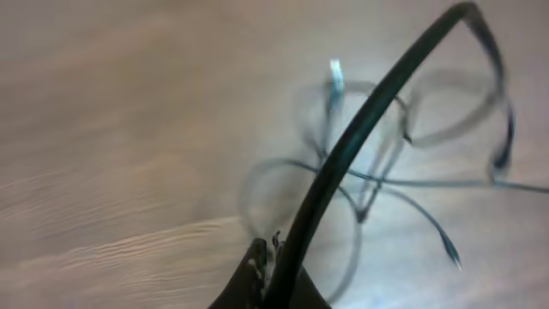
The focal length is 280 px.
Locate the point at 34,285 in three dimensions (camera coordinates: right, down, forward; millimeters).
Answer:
(-431, 234, 495)

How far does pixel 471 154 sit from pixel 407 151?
88mm

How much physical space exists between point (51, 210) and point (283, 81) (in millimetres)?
484

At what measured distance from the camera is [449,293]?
0.39 metres

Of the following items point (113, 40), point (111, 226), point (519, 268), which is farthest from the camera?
point (113, 40)

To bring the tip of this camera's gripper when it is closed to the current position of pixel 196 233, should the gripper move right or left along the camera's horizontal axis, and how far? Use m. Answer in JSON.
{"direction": "left", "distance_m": 0.128}

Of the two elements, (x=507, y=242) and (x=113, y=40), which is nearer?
(x=507, y=242)

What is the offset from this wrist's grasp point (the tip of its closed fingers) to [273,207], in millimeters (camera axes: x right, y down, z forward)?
(-2, 49, 346)

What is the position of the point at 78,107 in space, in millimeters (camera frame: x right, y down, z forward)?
(-375, -90, 526)

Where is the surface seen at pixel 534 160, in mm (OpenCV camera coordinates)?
(365, 7, 388)

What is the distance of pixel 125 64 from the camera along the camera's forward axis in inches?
20.47

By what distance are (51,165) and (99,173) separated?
10.7 cm

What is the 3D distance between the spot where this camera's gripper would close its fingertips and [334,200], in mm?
347

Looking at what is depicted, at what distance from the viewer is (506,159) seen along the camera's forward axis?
1.294 feet

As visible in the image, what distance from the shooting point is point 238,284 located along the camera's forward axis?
6.7 centimetres

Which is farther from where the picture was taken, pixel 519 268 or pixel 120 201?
pixel 120 201

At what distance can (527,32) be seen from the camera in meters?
0.41

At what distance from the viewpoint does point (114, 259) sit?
0.48 m

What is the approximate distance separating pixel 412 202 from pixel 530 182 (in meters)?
0.16

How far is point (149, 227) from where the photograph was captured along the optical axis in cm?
47.2

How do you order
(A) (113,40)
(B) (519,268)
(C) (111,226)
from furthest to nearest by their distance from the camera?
(A) (113,40) → (C) (111,226) → (B) (519,268)

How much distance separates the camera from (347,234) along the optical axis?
41.8 cm

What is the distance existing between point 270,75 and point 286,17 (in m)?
0.11

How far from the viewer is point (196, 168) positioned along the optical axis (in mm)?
471

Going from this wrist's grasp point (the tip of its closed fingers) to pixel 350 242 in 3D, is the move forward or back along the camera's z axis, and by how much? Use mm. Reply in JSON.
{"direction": "forward", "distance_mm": 321}

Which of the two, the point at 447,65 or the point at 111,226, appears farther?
the point at 111,226

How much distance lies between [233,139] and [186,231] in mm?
171
